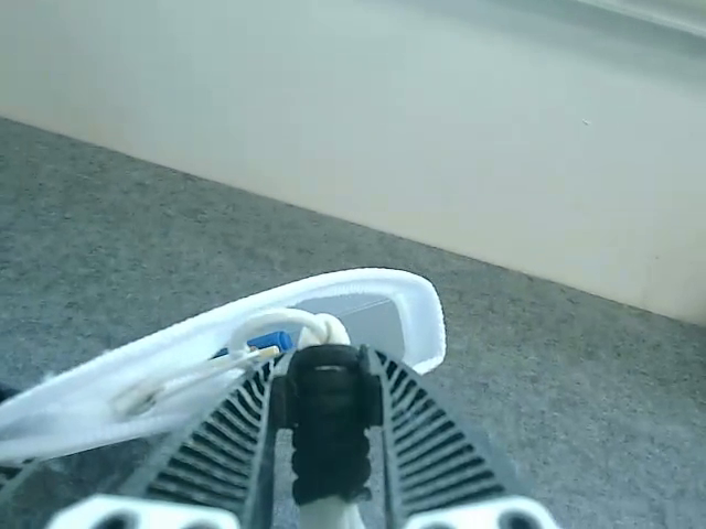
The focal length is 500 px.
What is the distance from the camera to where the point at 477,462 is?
0.087 m

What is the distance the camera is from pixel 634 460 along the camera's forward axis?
335 millimetres

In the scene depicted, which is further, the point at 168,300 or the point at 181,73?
the point at 181,73

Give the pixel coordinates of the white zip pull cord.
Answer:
(314, 328)

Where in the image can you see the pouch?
(364,293)

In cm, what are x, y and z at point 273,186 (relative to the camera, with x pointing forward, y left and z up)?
(49.5, 9.3, 7.8)

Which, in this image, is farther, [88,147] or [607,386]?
[88,147]

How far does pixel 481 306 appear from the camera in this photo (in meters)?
0.425

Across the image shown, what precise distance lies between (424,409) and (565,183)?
402 millimetres

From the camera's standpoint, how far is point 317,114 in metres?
0.443

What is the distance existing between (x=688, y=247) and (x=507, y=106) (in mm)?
222

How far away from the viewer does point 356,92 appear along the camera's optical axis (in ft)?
1.403

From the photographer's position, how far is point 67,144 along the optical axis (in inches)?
18.98

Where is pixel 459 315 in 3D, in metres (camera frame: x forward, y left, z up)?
(0.410, -0.077, -0.042)

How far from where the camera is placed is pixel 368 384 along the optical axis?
4.65 inches

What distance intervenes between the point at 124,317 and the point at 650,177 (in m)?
0.436

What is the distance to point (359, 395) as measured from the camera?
0.395 feet

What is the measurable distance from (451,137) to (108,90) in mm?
317
